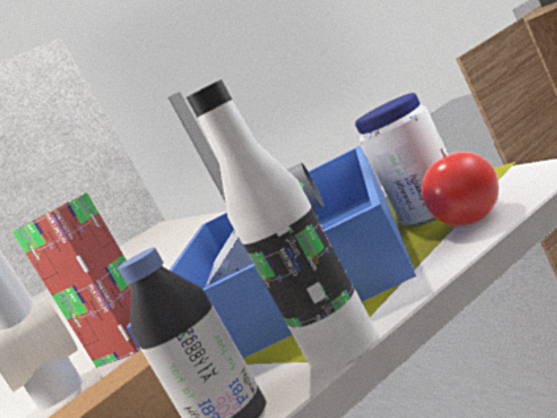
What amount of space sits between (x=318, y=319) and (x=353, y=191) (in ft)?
1.58

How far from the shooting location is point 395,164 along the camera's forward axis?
70.9 centimetres

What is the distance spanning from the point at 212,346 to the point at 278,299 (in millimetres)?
61

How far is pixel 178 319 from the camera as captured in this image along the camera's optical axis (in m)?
0.48

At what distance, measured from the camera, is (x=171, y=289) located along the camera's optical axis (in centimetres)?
48.9

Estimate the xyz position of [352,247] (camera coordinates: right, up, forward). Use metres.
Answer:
(0.066, -0.034, 0.602)

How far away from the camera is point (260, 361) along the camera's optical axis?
604 millimetres

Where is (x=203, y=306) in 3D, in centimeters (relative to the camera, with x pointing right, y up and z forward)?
(-5.4, -7.1, 49.6)

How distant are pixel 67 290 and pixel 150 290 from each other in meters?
0.38

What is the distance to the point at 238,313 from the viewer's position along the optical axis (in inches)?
24.56

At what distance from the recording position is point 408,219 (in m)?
0.73

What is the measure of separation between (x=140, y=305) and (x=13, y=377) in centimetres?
23.7

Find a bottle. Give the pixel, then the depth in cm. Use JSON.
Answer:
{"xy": [191, 351], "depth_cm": 48.4}

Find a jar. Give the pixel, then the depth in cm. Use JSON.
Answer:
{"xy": [402, 153], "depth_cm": 70.3}

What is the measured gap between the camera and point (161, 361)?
48.8 cm

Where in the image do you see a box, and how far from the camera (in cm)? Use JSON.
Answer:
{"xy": [83, 276], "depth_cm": 81.3}

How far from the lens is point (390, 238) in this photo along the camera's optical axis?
1.960ft
